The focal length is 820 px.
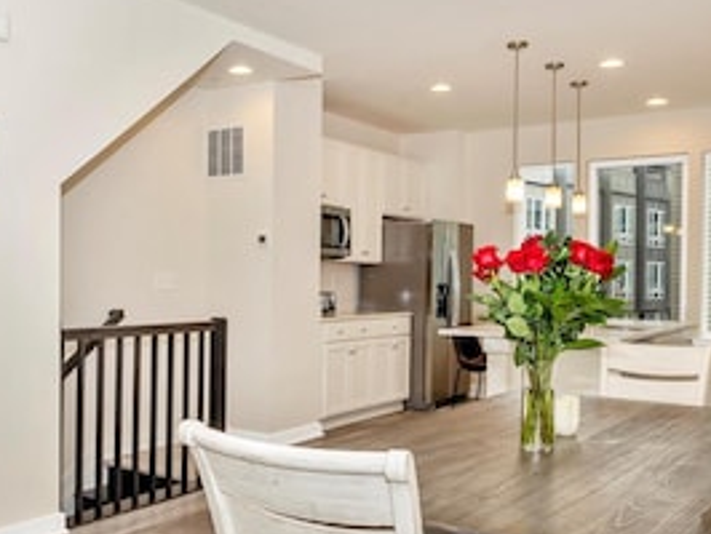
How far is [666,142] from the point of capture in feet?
23.8

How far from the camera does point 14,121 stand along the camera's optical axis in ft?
11.3

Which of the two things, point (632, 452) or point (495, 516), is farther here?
point (632, 452)

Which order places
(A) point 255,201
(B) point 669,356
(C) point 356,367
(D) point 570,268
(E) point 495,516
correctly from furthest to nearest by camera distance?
(C) point 356,367
(A) point 255,201
(B) point 669,356
(D) point 570,268
(E) point 495,516

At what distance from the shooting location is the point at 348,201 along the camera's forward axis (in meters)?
6.85

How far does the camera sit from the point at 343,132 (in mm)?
7575

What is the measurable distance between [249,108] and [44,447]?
2869 mm

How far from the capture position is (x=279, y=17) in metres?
4.61

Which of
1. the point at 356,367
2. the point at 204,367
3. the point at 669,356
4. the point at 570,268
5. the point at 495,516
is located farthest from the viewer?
the point at 356,367

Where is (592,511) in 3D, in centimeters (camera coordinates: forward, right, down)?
(174, 48, 51)

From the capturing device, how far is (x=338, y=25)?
4778 mm

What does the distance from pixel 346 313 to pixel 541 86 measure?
8.09 ft

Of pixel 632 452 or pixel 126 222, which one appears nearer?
pixel 632 452

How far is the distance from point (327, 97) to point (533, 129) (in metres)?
2.16

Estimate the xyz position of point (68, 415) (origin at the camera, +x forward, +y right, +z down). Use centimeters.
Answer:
(494, -181, 93)

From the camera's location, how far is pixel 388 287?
7386 mm

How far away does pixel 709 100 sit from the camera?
690 cm

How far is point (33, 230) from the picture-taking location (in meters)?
3.53

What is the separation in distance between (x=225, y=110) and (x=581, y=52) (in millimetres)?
2338

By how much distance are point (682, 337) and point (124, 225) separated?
4.06 metres

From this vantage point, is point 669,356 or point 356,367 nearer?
point 669,356

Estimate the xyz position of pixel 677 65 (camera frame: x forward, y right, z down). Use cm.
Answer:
(577, 209, -132)

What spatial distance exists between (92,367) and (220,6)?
234 centimetres
